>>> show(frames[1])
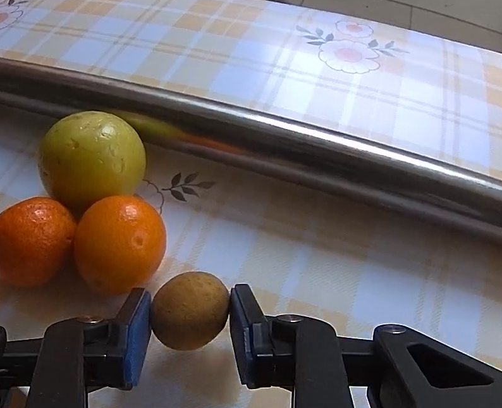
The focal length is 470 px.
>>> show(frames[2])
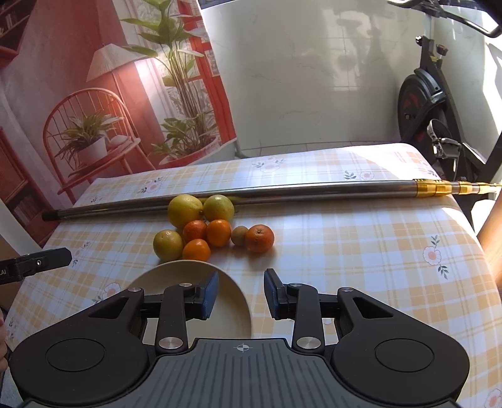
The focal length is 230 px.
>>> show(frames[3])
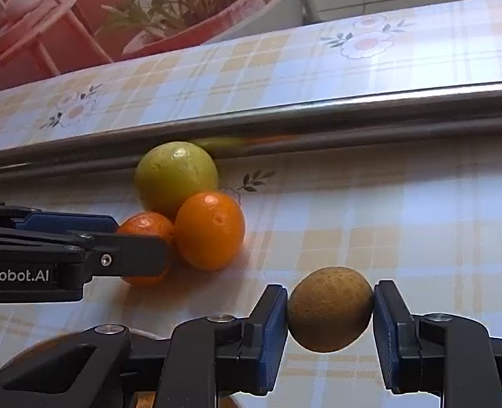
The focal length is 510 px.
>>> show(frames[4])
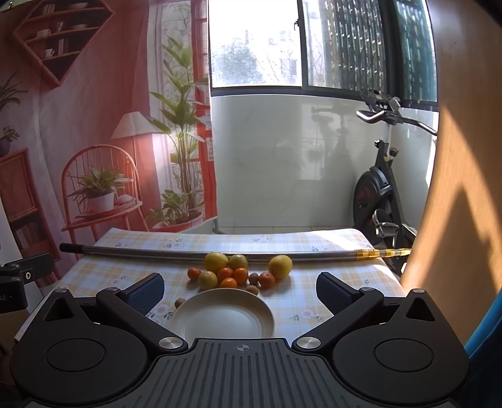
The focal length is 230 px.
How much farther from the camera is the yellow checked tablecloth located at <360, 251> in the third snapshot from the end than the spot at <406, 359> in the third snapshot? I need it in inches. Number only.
6.9
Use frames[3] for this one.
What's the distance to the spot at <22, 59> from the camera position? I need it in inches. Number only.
35.9
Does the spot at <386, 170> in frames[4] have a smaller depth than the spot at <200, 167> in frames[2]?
No.
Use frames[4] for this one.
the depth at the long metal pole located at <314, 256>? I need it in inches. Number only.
22.9
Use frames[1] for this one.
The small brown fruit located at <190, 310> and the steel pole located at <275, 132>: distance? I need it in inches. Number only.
3.9
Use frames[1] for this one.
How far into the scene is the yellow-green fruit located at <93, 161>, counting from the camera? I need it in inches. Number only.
7.1
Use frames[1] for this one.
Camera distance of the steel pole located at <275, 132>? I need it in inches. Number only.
7.9
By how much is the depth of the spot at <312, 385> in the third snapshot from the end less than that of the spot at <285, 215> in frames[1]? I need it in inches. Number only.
6.5
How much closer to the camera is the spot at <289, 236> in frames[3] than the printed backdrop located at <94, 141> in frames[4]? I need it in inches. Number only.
24.8
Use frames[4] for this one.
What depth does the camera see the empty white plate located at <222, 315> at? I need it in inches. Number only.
17.5
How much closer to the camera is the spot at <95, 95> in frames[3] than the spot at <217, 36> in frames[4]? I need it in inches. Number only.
33.1
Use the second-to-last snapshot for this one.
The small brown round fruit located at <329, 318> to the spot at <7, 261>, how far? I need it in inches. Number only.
4.2
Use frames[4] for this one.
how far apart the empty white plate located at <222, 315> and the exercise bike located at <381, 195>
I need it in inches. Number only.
41.8
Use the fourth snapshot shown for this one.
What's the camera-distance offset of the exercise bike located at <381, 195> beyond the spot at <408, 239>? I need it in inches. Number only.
7.0
